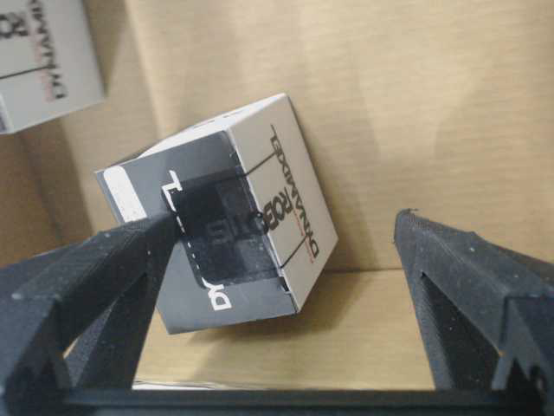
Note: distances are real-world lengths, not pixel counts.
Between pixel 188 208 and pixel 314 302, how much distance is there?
5.9cm

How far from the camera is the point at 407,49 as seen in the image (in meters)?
0.167

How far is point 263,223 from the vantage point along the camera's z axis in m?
0.144

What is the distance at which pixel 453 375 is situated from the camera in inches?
4.67

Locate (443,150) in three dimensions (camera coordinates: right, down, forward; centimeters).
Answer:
(5.3, -2.0, 17.5)

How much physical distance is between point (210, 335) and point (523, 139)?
0.371 feet

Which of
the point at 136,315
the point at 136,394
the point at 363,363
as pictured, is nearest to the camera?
the point at 136,394

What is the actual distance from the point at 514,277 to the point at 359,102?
91 millimetres

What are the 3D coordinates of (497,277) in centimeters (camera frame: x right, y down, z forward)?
(4.0, 1.1, 10.1)

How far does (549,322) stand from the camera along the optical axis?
0.085 m

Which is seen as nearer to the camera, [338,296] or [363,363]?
[363,363]

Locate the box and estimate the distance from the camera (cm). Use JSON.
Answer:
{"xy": [233, 217], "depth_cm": 14.6}

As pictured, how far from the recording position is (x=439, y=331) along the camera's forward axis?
0.427 feet

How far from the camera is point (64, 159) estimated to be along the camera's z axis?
0.219 metres

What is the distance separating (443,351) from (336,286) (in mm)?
67

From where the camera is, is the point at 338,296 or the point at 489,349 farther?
the point at 338,296

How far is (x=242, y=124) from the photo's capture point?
0.476ft

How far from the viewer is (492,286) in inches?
3.93
